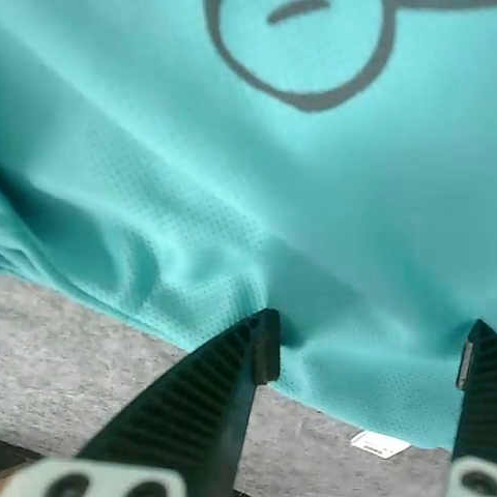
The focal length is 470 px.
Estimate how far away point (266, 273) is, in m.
0.111
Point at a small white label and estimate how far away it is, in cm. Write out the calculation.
Location: (382, 445)
Edges: (353, 437), (401, 452)
Size in pixels = √((401 - 353)² + (452 - 437)²) = 50 px
True size ≈ 2.1 cm
Distance = focal length × true size / size in pixels = 470 × 2.1 / 50 = 19.7 cm
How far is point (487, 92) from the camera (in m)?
0.078
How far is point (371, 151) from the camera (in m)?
0.088
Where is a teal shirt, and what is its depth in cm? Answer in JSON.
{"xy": [391, 173], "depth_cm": 9.0}
